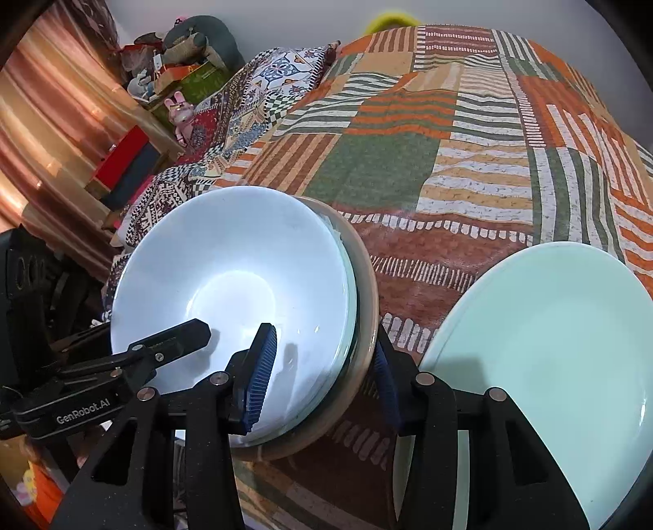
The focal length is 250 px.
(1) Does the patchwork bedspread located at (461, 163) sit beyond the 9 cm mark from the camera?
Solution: Yes.
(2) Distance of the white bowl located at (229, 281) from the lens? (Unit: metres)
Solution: It's 0.166 m away.
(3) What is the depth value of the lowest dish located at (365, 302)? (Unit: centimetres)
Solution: Approximately 10.4 cm.
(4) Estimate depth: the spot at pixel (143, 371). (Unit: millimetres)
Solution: About 95 mm from the camera.
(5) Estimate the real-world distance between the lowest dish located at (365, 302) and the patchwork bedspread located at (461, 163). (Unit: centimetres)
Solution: It's about 15.0 cm.
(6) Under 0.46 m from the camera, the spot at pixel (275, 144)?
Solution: Yes.
